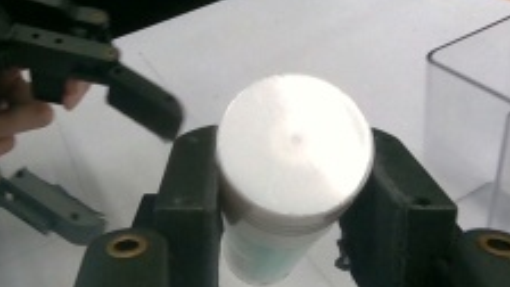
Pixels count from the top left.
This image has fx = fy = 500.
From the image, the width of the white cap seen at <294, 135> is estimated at 3 centimeters.
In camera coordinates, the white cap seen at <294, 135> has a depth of 9 centimeters.
